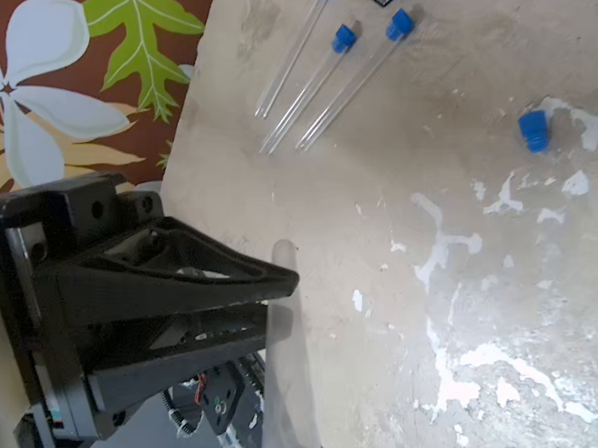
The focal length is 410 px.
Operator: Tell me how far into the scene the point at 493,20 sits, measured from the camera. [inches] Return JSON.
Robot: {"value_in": 10.7}
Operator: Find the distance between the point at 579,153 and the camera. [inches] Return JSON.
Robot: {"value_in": 8.6}
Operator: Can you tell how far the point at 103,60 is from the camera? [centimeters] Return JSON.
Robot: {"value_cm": 65.1}
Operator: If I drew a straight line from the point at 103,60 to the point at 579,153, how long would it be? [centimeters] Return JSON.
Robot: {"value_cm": 63.1}
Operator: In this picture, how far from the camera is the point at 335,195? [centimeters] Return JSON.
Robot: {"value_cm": 38.4}
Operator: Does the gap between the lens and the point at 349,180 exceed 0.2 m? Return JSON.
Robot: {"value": true}
